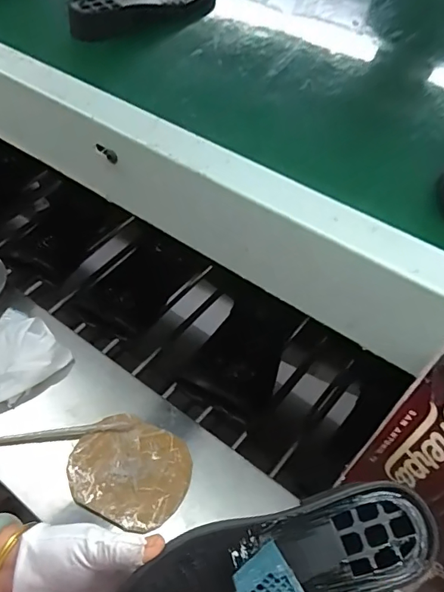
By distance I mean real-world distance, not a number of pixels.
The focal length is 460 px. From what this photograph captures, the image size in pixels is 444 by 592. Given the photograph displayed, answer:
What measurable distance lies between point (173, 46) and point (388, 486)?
0.52 meters

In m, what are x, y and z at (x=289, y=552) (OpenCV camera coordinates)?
(0.037, 0.149, 0.251)

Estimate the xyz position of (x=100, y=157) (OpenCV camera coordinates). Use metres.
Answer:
(-0.130, -0.126, 0.484)

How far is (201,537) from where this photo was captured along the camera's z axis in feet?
0.81

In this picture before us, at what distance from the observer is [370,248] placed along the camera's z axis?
0.39 m

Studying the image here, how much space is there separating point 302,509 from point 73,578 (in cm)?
14.8

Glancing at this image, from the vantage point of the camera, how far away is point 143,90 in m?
0.53

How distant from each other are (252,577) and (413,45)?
586mm

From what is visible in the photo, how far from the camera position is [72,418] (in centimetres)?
61.6

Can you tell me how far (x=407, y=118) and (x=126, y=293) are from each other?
418 mm

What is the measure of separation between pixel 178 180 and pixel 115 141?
7.2 cm

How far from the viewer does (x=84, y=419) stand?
0.62 meters

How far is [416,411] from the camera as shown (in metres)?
0.39

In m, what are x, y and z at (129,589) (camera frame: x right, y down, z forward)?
(-0.053, 0.171, 0.230)

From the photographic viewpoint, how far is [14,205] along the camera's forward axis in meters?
0.89

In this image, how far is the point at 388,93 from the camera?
0.56m

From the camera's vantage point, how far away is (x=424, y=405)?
15.35 inches

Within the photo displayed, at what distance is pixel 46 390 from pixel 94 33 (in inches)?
17.49
